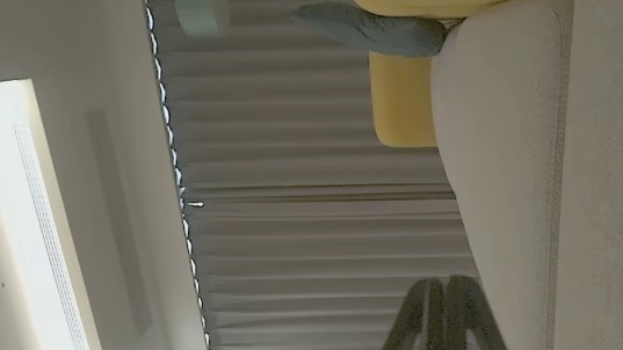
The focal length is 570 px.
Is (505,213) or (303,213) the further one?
(303,213)

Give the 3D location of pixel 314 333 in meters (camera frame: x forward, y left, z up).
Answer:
(4.377, -0.018, -1.213)

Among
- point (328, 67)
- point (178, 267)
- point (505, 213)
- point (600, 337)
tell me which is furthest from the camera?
point (178, 267)

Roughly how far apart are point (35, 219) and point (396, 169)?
2.121 metres

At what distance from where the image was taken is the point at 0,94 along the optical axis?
316.0 cm

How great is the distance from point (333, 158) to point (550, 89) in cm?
344.7

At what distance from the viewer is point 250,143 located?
13.566 feet

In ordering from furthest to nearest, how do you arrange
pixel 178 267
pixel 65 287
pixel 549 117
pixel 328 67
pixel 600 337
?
pixel 178 267, pixel 328 67, pixel 65 287, pixel 549 117, pixel 600 337

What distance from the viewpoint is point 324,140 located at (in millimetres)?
4032

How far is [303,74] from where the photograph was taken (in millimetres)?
3961

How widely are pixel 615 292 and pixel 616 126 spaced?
0.087m

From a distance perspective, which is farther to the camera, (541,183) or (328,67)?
(328,67)

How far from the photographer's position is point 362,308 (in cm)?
426.2

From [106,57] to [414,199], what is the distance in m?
2.170

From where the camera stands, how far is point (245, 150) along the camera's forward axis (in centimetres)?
415.3

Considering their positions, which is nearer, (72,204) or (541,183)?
(541,183)

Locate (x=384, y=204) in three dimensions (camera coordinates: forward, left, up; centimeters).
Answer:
(398.8, -50.4, -20.3)

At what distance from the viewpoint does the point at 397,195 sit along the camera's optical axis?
399.9 cm

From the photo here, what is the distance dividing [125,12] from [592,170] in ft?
13.323

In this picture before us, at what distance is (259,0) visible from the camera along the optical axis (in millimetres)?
3908

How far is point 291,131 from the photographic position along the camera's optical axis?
405.9 centimetres

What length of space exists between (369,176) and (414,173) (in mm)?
316

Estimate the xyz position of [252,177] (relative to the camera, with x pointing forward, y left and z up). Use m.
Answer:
(4.192, 0.394, -0.031)
